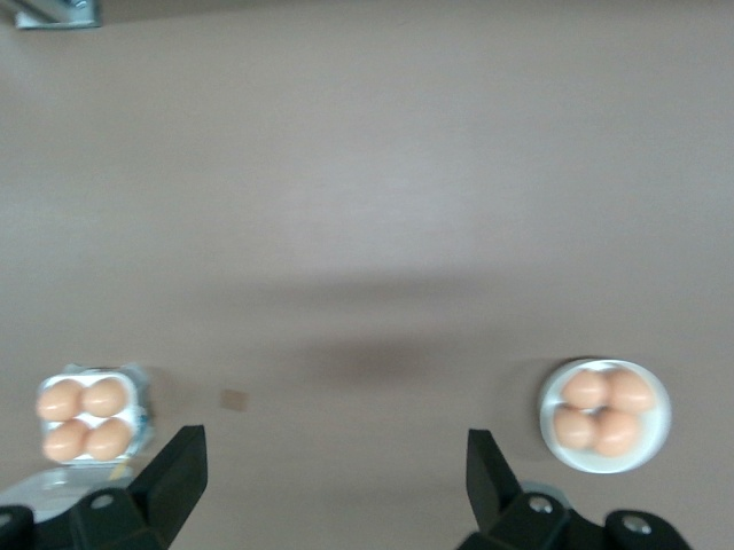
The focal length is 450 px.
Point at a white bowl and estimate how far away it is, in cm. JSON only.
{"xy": [656, 421], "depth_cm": 44.8}
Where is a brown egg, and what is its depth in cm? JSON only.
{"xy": [60, 403], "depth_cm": 46.5}
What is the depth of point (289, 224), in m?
0.48
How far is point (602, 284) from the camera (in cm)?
47.4
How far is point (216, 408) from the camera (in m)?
0.51
